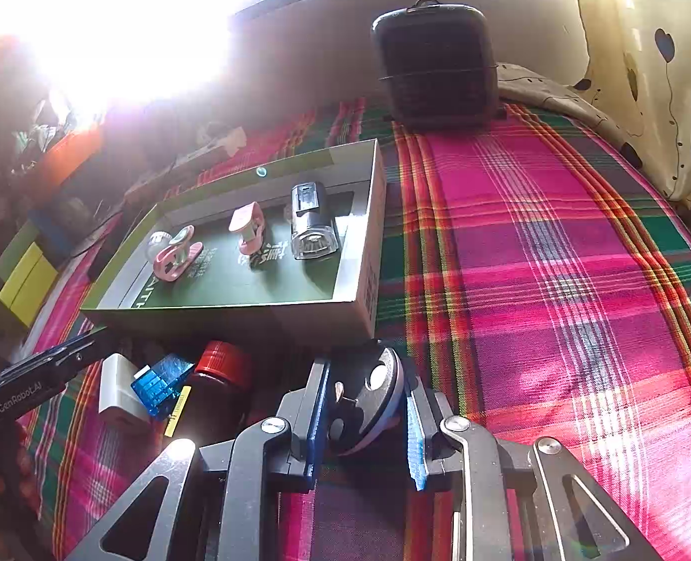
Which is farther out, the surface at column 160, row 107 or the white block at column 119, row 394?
surface at column 160, row 107

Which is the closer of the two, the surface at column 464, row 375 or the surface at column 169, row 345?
surface at column 464, row 375

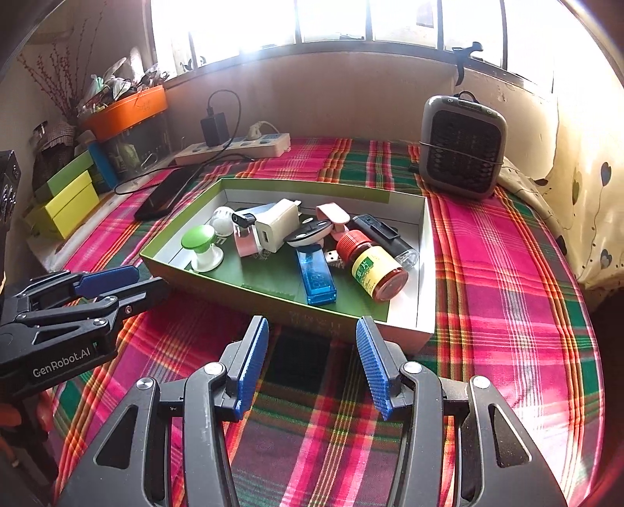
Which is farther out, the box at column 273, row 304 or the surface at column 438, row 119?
surface at column 438, row 119

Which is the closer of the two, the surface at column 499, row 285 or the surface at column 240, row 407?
surface at column 240, row 407

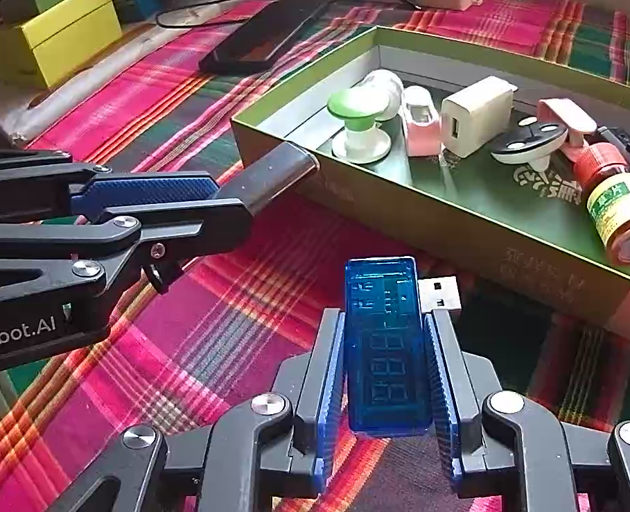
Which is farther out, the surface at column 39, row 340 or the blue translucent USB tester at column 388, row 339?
blue translucent USB tester at column 388, row 339

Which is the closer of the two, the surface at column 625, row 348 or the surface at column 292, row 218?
surface at column 625, row 348

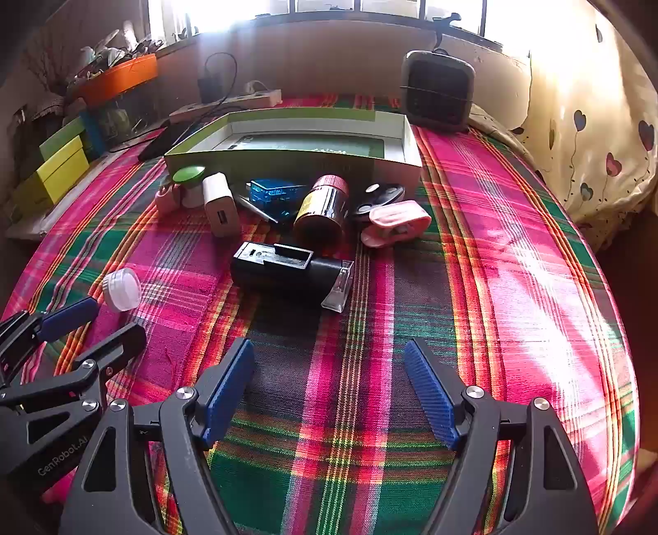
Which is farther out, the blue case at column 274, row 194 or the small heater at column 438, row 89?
small heater

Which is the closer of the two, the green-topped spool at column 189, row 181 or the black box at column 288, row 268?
black box

